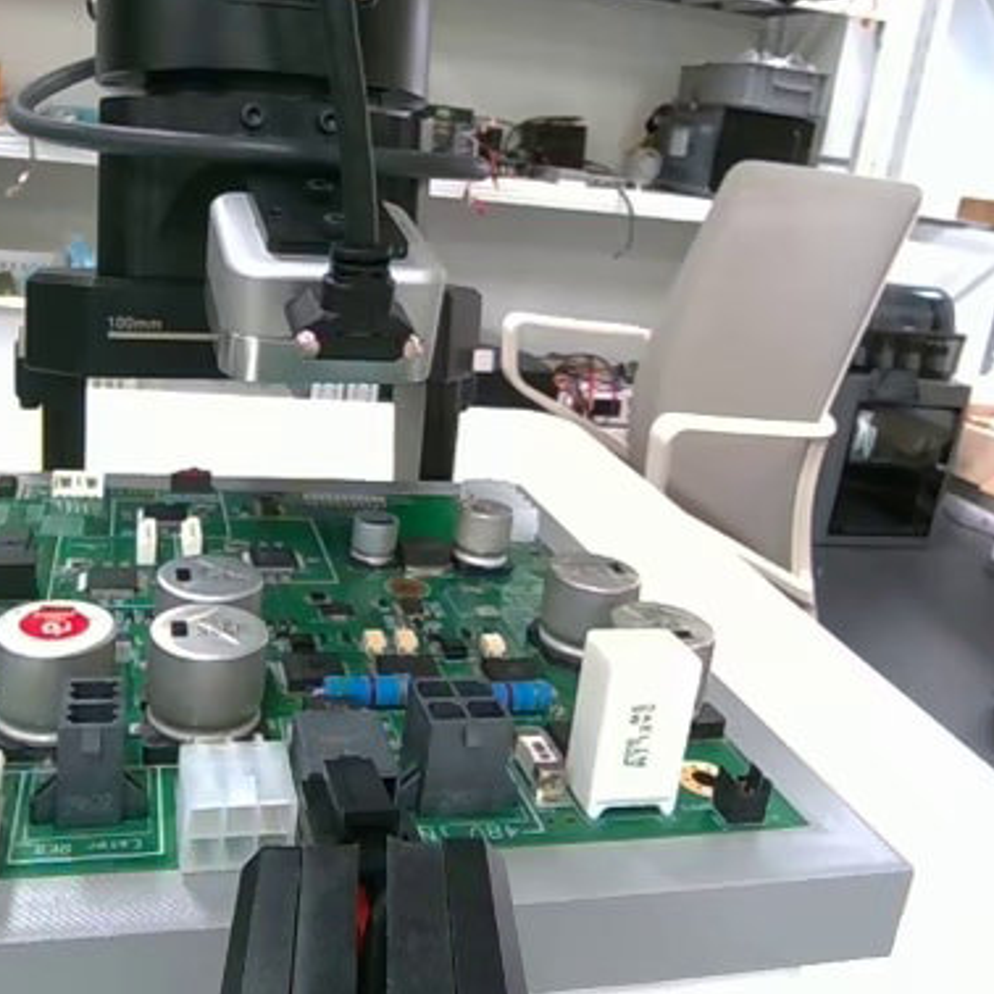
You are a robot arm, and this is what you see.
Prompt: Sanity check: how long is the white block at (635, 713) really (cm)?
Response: Approximately 2.9 centimeters.

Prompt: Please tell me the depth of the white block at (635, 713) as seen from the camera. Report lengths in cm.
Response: I'd estimate 15.6 centimeters.

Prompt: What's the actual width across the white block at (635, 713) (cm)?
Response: The white block at (635, 713): about 1.7 centimeters.

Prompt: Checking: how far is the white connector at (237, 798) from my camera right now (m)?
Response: Its depth is about 0.139 meters.

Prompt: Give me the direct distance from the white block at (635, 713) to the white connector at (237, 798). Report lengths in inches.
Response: Roughly 2.4 inches.

